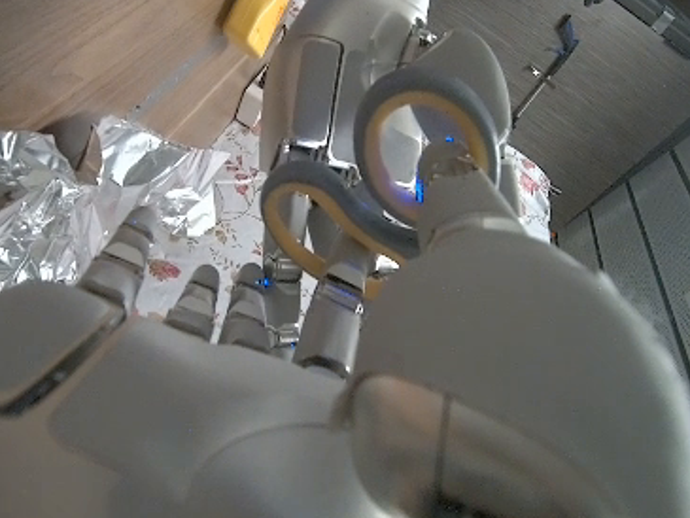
Q1. What distance is the surface at (607, 61) from the camera at?
A1. 191.1 centimetres.

Q2. What distance is the surface at (205, 246) from the camera at?
A2. 67.4 centimetres.

Q3. What distance is the surface at (609, 193) from the camera at?
A3. 226.2 centimetres.

Q4. What distance is the surface at (114, 142) from the camera at?
A4. 32.7 centimetres.

Q5. What distance is the surface at (450, 8) from the camera at?
A5. 185.2 centimetres.

Q6. What distance is the surface at (42, 193) from the camera at?
A6. 21.8 centimetres.

Q7. In this picture, how far from the camera is the surface at (93, 197)?
A7. 34.2 centimetres.

